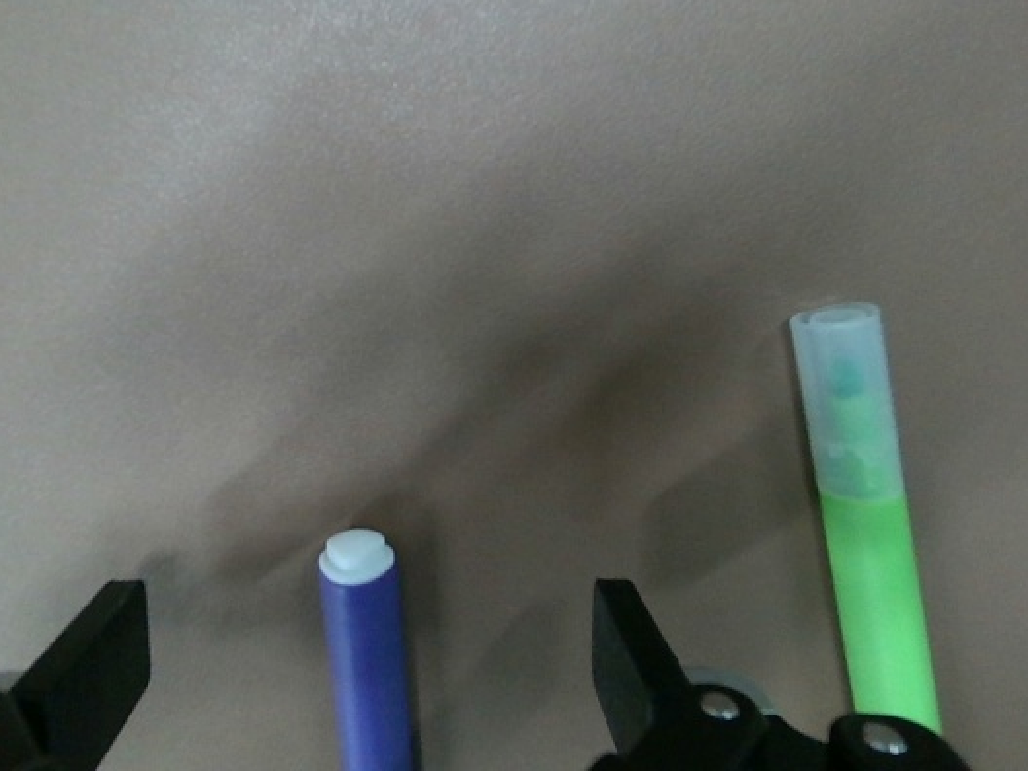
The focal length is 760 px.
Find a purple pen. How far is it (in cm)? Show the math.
Pixel: (368, 674)
Opposite edges: (329, 655), (405, 647)
Apparent size = √((405 - 329)² + (655 - 647)²) = 76 px
Actual size ≈ 1.6 cm
Distance = focal length · actual size / apparent size = 760 · 1.6 / 76 = 16.0 cm
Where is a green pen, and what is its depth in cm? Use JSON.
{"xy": [871, 559], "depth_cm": 14.7}
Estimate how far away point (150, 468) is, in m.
0.151
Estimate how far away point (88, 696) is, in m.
0.124
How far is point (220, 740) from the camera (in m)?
0.163
